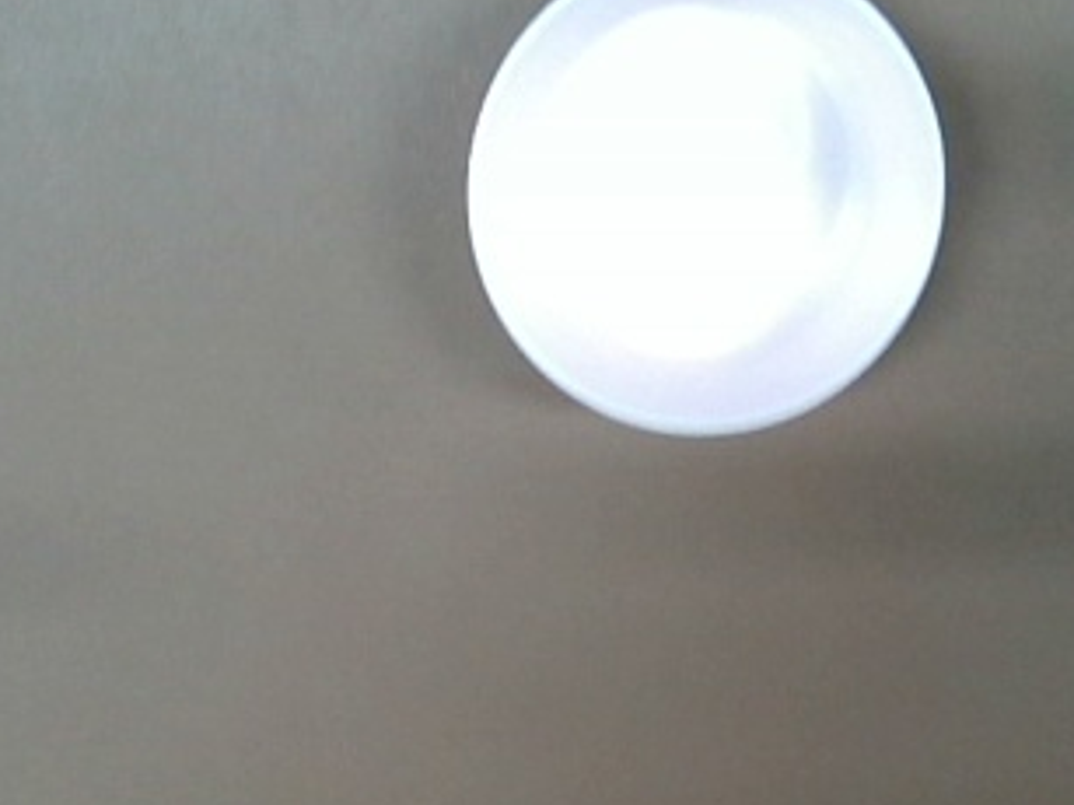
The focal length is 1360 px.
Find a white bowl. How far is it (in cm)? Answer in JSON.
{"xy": [708, 152], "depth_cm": 37.0}
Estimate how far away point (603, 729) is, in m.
0.441
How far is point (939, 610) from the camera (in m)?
0.424
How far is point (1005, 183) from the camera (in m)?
0.379
